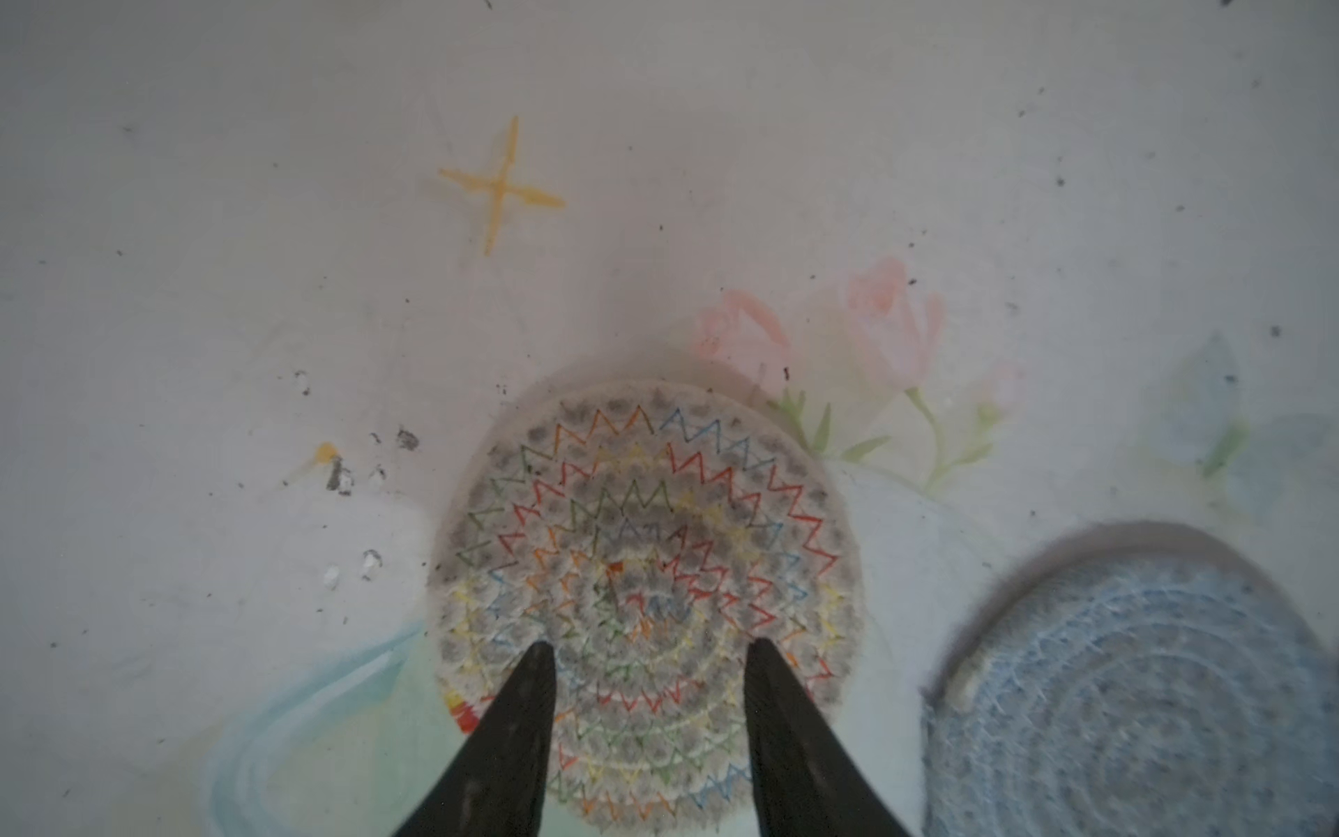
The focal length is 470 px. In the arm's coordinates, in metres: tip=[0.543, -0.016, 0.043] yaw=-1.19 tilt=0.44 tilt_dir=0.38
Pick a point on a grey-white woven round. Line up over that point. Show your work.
Grey-white woven round: at (646, 552)
Spot straight below the gripper: (648, 621)
Error right in the image ≈ 0.000 m
Error up in the image ≈ 0.016 m
Image right, in the arm's axes = (cos(yaw), sin(yaw)) = (cos(-1.19), sin(-1.19)) = (0.372, -0.928)
Image up, in the arm's axes = (-sin(yaw), cos(yaw)) = (0.928, 0.372)
Move = error right × image right + error up × image up = 0.000 × (0.372, -0.928) + 0.016 × (0.928, 0.372) = (0.015, 0.006) m
Target = tip + move = (0.543, -0.016) + (0.015, 0.006) = (0.558, -0.010) m
Distance to move = √(0.015² + 0.006²) = 0.016 m
Lined up to begin with (within 0.02 m)? 0.016 < 0.02, so yes
